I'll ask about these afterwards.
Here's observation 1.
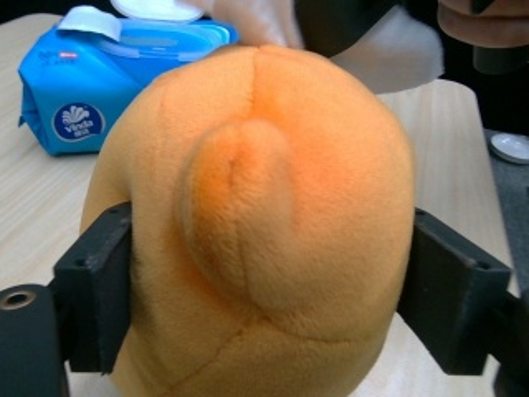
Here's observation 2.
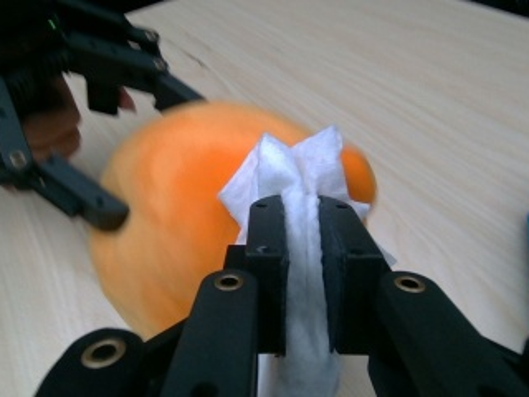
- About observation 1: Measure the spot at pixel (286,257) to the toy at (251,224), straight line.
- About 0.9 cm apart.
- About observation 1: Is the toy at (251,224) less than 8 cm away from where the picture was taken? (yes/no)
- Yes.
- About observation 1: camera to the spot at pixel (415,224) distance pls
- The spot at pixel (415,224) sits about 8.8 cm away.
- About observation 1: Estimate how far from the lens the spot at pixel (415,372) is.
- 17.2 cm.
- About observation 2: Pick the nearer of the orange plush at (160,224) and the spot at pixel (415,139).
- The orange plush at (160,224) is nearer the lens.
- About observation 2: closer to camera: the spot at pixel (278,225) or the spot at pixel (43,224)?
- Closer: the spot at pixel (278,225)
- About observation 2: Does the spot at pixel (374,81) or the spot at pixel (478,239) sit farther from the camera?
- It would be the spot at pixel (374,81).
